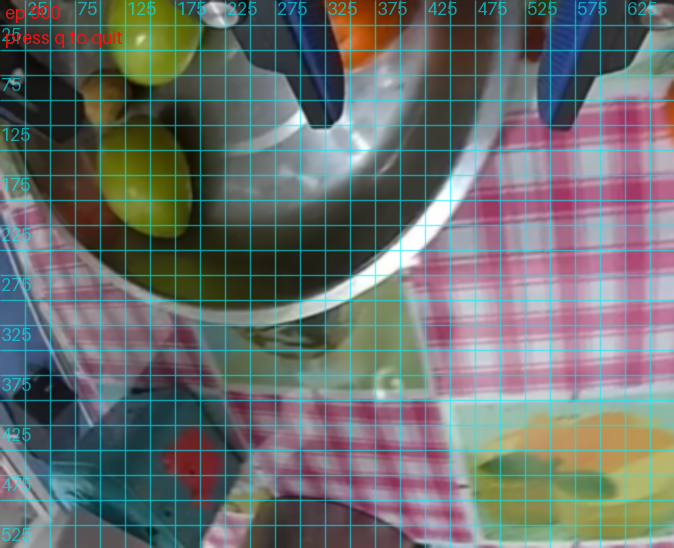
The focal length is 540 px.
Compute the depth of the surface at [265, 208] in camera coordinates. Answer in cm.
22.3
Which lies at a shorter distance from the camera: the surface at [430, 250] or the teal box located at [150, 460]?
surface at [430, 250]
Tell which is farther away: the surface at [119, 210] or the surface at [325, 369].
surface at [325, 369]
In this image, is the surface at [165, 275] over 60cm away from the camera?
no
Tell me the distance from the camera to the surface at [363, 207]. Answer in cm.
19.4
